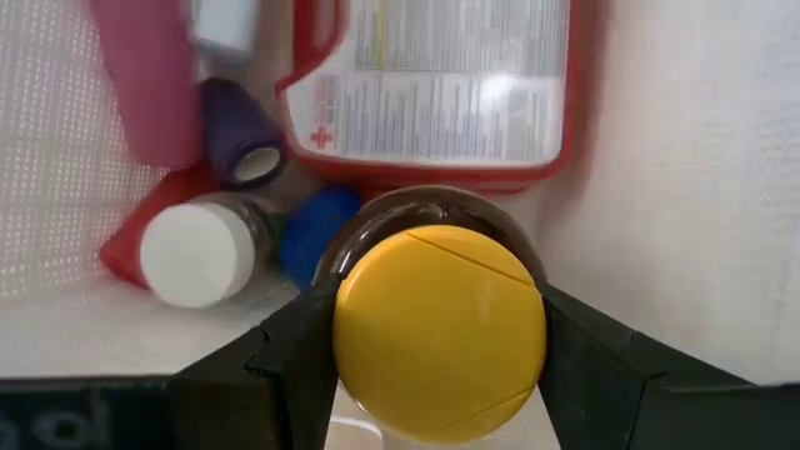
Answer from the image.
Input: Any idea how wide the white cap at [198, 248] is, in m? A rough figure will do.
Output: 0.06 meters
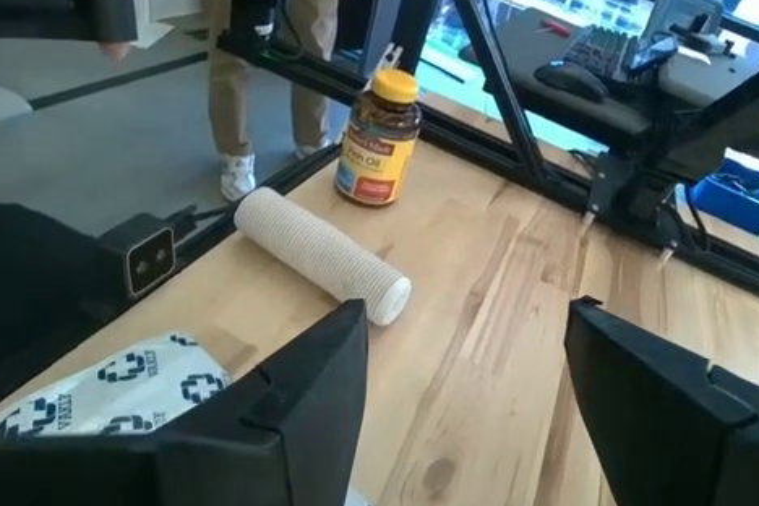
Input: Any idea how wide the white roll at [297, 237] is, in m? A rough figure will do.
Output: 0.05 meters
